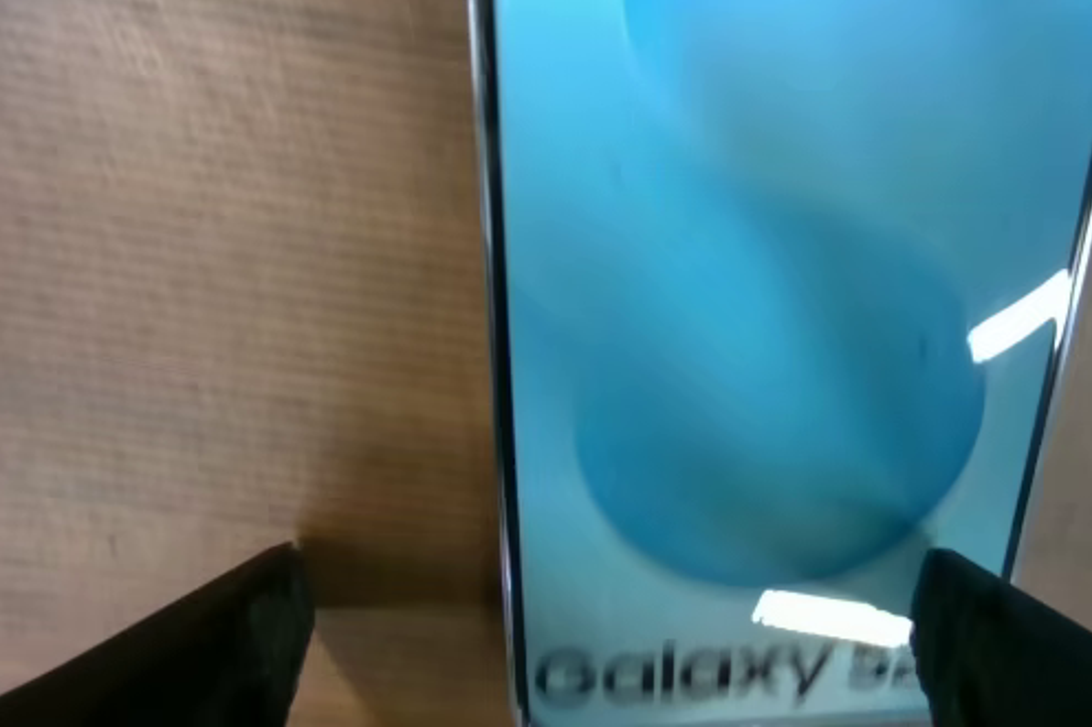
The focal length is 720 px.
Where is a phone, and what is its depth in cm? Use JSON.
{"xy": [800, 113], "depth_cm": 7.4}
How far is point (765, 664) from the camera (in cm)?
9.7
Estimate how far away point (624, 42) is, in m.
0.071
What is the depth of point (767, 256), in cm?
7.8
